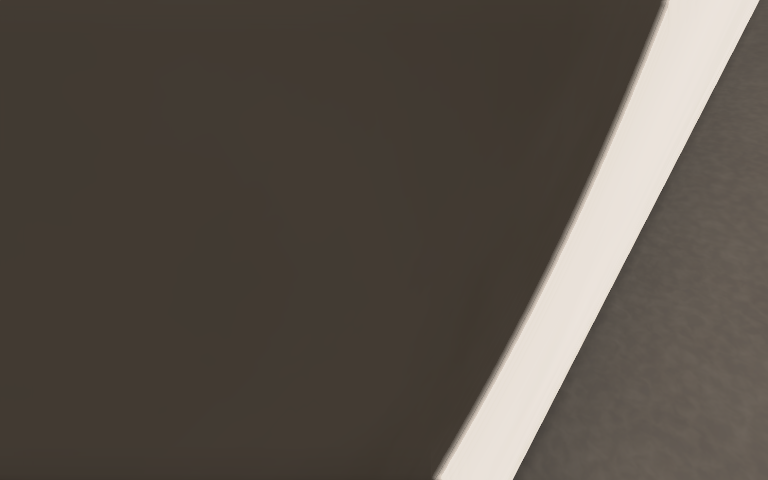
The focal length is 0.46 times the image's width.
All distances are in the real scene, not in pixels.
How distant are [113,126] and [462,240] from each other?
23.6cm

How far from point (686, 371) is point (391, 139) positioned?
178.3 cm

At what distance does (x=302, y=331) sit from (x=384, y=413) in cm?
17.0

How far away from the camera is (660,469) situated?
122.5 centimetres

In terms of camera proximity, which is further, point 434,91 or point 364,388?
point 364,388

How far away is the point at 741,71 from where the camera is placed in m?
2.549

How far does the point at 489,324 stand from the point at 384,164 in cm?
36.6

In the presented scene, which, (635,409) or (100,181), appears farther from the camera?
(635,409)

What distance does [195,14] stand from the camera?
8.9cm

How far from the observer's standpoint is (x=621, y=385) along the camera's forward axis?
1410 mm

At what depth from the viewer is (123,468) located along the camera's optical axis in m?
0.125

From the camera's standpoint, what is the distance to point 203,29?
9.1cm

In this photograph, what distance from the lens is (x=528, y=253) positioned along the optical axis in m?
0.487

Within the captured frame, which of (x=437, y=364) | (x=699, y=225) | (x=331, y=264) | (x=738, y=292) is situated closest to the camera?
(x=331, y=264)

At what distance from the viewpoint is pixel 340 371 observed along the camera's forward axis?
0.216 metres

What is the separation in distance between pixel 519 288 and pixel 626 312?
138.7cm

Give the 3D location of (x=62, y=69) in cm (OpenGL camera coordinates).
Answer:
(-6.6, 3.5, -7.5)

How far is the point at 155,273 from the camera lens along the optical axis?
0.106 m

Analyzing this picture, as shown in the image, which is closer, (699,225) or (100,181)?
(100,181)

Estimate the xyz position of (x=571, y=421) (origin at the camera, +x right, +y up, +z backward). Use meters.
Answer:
(0.703, -0.680, -1.363)

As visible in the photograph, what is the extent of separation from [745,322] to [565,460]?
0.957 metres

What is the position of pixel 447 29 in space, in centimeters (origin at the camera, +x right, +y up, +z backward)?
(2.9, 9.6, -16.6)

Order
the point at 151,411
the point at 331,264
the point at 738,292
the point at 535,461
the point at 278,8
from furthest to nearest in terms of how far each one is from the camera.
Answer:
the point at 738,292 > the point at 535,461 > the point at 331,264 > the point at 151,411 > the point at 278,8
